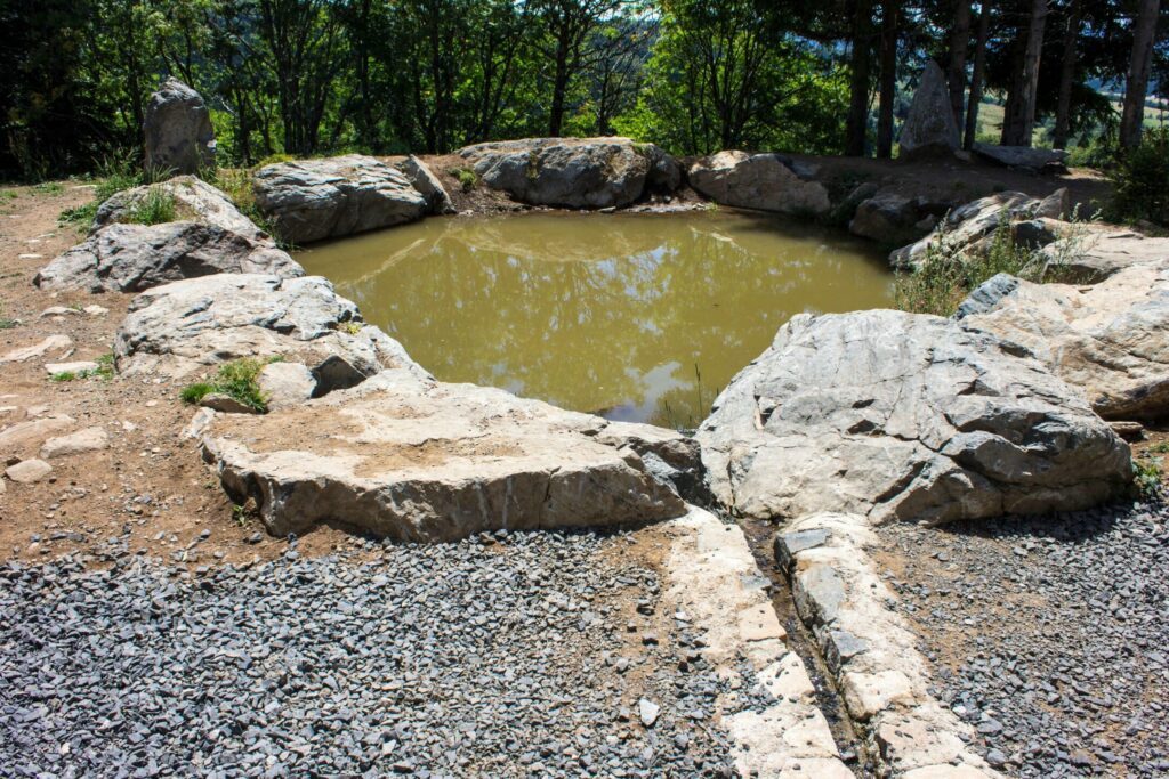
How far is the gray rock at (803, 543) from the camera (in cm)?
518.4
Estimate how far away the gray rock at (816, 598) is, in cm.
471.1
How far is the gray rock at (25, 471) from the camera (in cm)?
499.6
